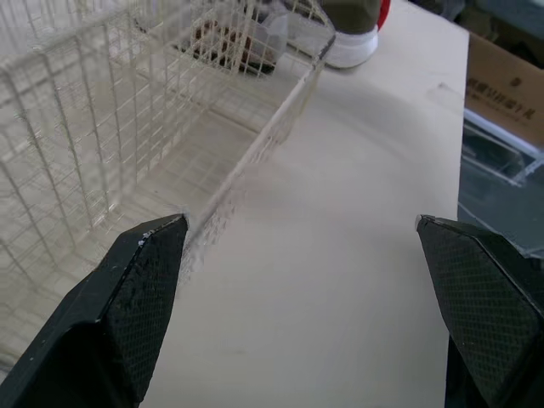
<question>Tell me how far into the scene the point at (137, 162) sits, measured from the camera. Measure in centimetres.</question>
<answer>Approx. 25.8 cm.</answer>
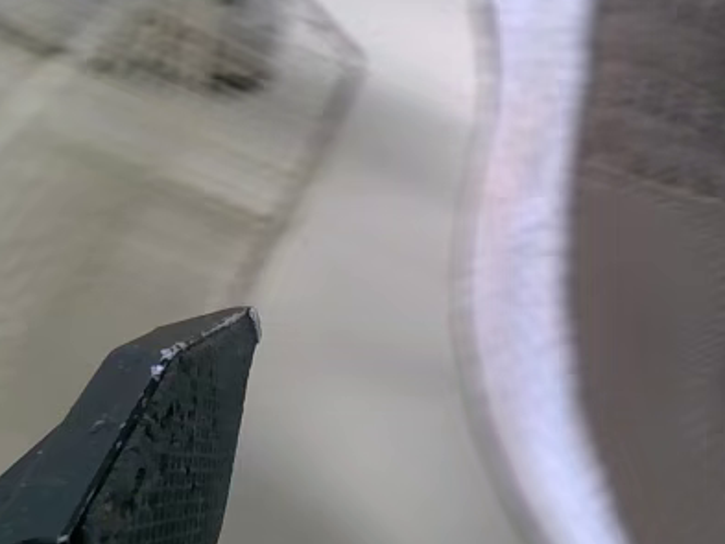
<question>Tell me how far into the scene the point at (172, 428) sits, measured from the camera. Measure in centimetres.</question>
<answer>Approx. 7.4 cm.</answer>
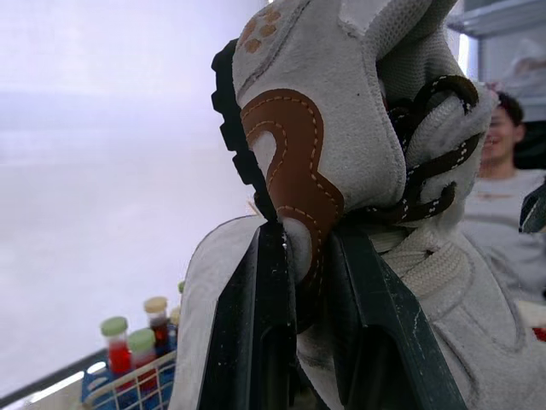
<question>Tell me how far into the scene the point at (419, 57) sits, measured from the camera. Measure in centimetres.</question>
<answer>Approx. 9.2 cm.</answer>
